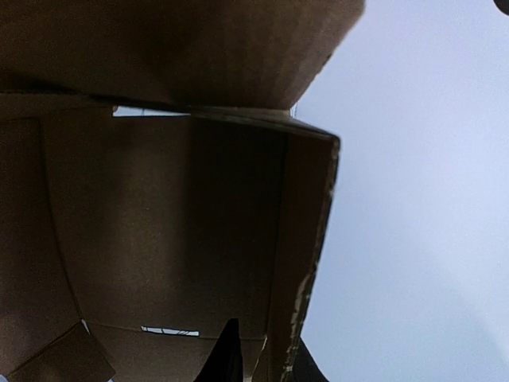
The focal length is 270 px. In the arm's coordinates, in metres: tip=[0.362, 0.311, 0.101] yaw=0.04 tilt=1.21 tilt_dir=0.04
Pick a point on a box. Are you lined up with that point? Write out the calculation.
Box: at (153, 230)
Going straight down, the gripper lands at: (76, 256)
Gap right in the image ≈ 0.021 m
Gap up in the image ≈ 0.018 m
Image right, in the arm's axes = (cos(yaw), sin(yaw)) = (cos(0.04), sin(0.04)) = (0.999, 0.040)
Image up, in the arm's axes = (-sin(yaw), cos(yaw)) = (-0.040, 0.999)
Move = gap right × image right + gap up × image up = 0.021 × (0.999, 0.040) + 0.018 × (-0.040, 0.999) = (0.020, 0.019) m
New position = tip + move = (0.362, 0.311) + (0.020, 0.019) = (0.382, 0.330) m
Length of the move = √(0.020² + 0.019²) = 0.028 m
Lined up (within 0.02 m)? 0.028 ≥ 0.02, so no
